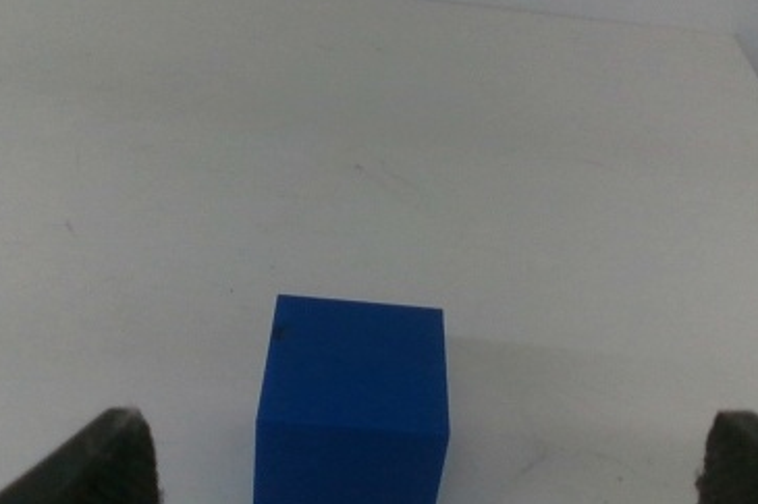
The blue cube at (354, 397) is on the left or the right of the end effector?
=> left
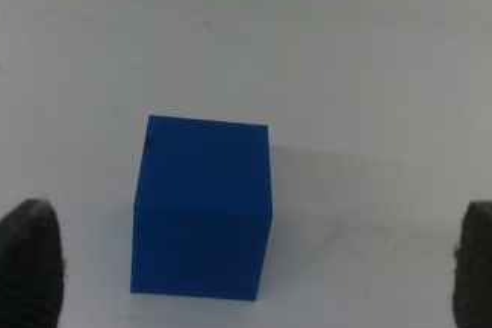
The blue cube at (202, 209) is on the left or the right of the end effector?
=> left
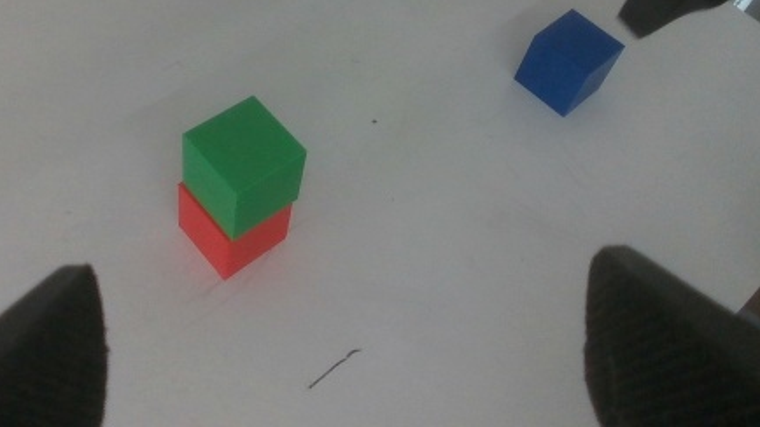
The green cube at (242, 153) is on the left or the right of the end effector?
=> left
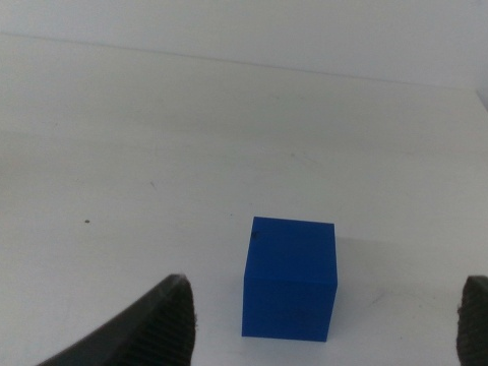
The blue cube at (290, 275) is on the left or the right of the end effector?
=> left
